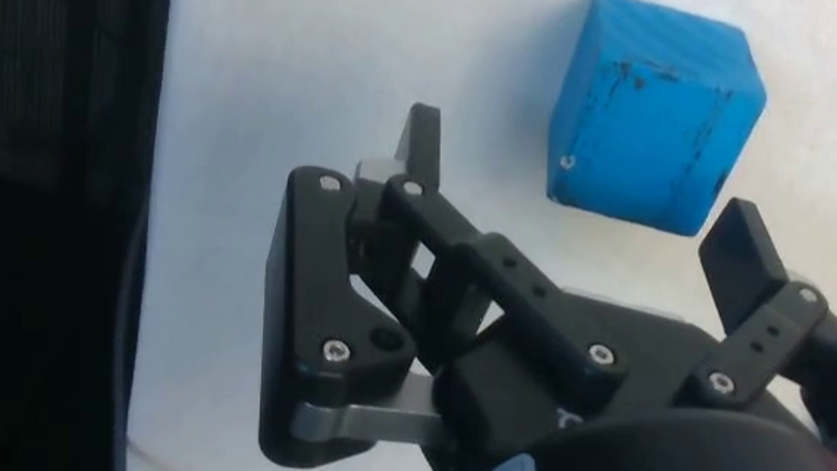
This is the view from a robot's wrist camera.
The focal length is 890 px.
- gripper aperture needed for the blue cube? (in m) Answer in a sentence.
- Edge to edge, the blue cube spans 0.060 m.
